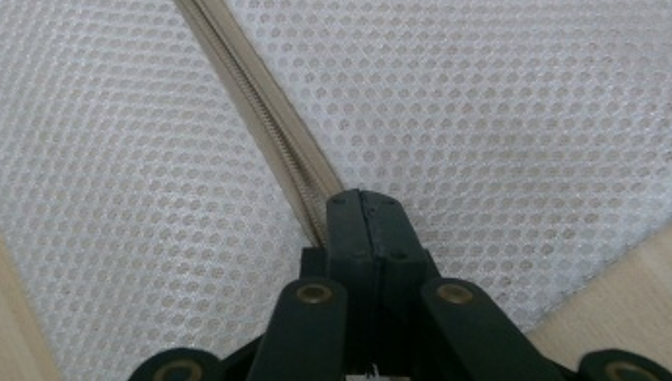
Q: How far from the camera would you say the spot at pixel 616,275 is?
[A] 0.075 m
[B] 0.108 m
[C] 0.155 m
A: B
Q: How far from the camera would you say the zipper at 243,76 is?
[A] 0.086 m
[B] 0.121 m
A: B
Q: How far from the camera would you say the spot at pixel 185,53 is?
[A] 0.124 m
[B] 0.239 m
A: A
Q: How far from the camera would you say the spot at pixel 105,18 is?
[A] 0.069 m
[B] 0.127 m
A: B
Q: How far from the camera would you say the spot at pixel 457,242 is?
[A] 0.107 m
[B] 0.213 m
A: A
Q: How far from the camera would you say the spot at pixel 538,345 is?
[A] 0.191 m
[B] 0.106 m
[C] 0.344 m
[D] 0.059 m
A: B
